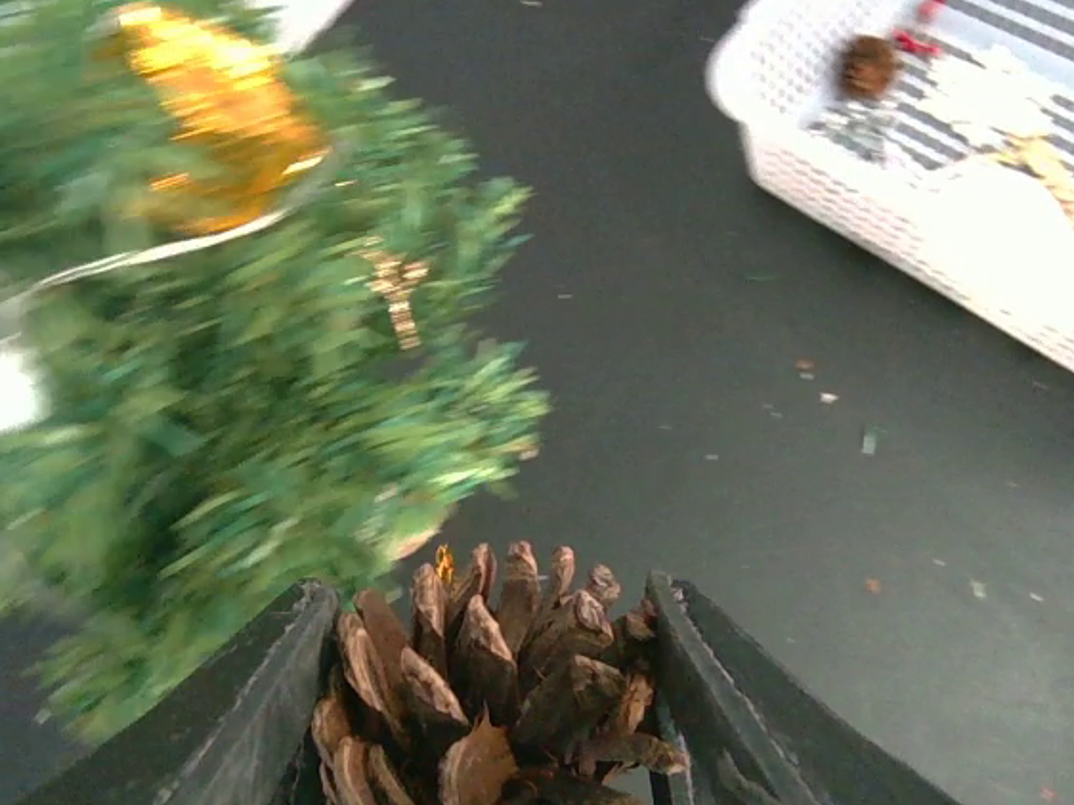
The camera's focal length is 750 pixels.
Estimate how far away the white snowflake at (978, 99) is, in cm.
49.6
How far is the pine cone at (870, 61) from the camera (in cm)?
46.7
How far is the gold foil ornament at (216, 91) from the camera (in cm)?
14.9
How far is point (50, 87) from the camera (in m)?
0.14
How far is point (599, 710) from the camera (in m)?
0.08
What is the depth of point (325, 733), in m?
0.08
